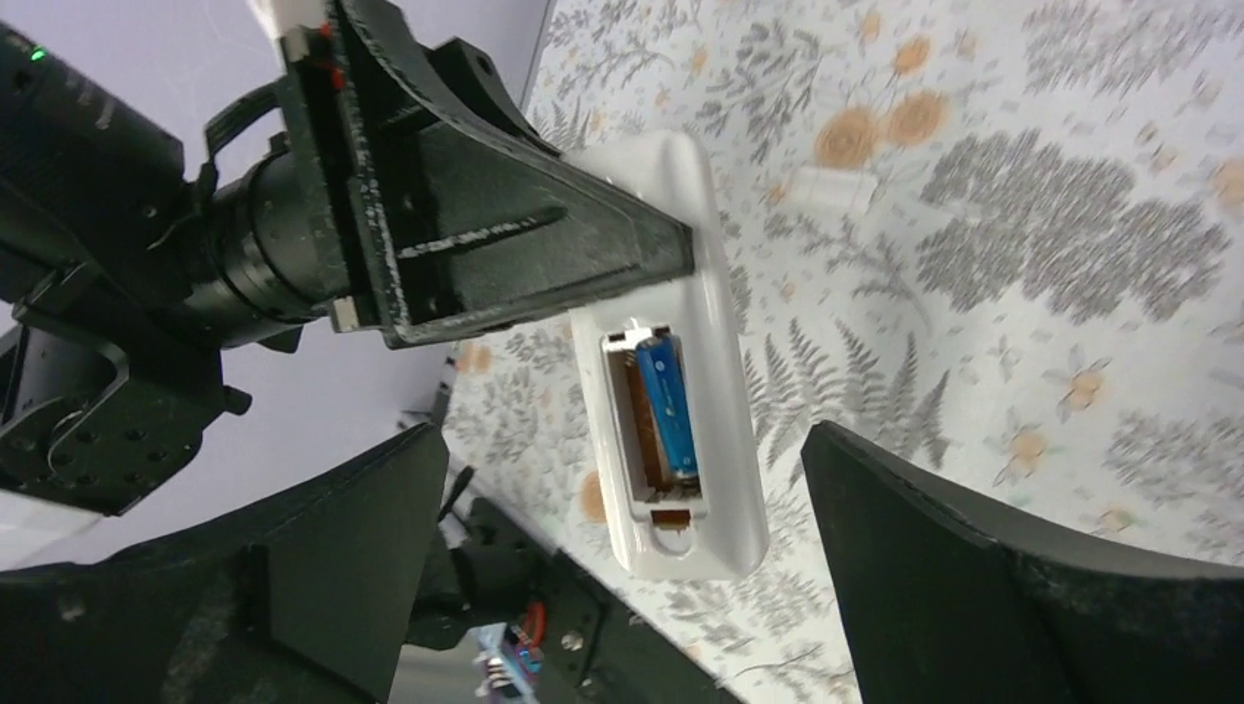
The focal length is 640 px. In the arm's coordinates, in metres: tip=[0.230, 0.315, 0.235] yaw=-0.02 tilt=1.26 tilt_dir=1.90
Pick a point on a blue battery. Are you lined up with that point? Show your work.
Blue battery: at (659, 363)
Where the gripper would land if it went straight down: (727, 447)
Gap right in the image ≈ -0.009 m
Gap up in the image ≈ 0.024 m
Image right, in the arm's axes = (cos(yaw), sin(yaw)) = (cos(-0.02), sin(-0.02)) = (1.000, -0.020)
Image up, in the arm's axes = (-sin(yaw), cos(yaw)) = (0.020, 1.000)
Move = gap right · image right + gap up · image up = -0.009 · (1.000, -0.020) + 0.024 · (0.020, 1.000) = (-0.009, 0.024) m
New position = tip + move = (0.230, 0.315) + (-0.009, 0.024) = (0.221, 0.339) m
Length of the move = √((-0.009)² + 0.024²) = 0.026 m
Lined up (within 0.02 m)? 0.026 ≥ 0.02, so no
